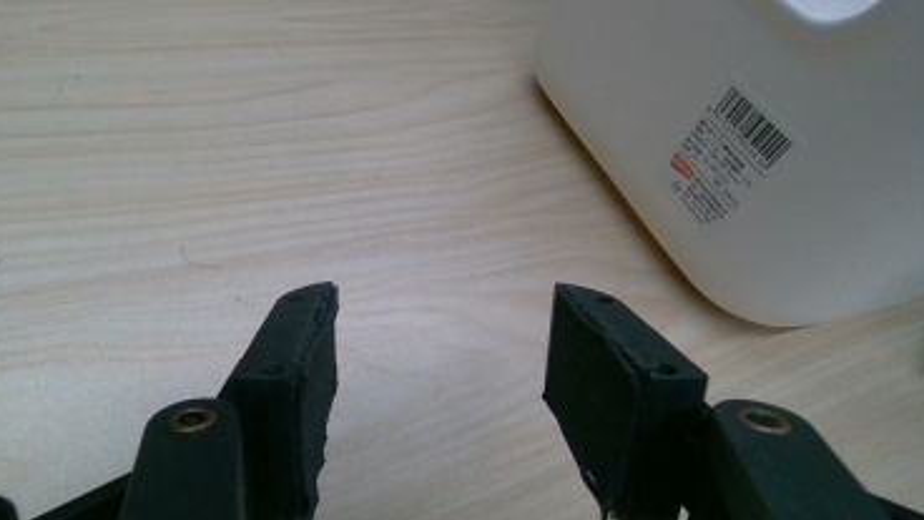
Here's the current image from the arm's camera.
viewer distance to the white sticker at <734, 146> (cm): 15
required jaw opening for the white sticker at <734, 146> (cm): 3
